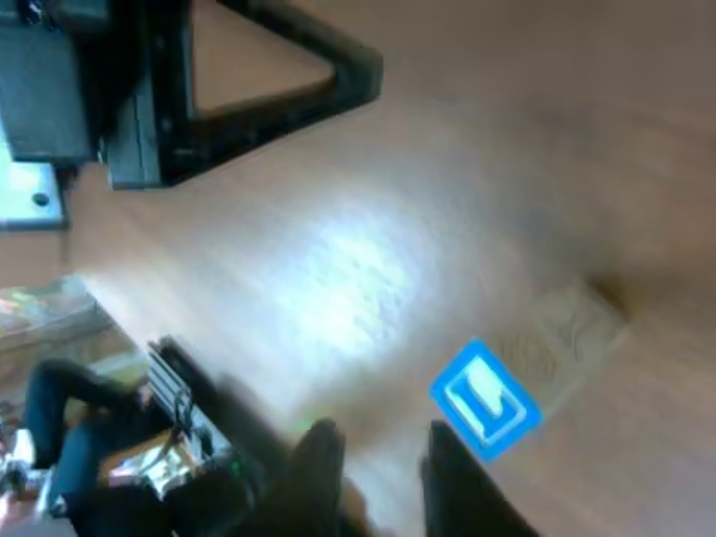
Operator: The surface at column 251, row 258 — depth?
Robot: 0.389 meters
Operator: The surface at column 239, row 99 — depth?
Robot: 0.354 meters
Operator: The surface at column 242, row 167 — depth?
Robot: 0.369 meters
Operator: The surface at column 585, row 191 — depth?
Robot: 0.198 meters
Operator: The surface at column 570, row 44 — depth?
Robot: 0.190 meters
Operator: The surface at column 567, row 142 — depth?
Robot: 0.199 meters
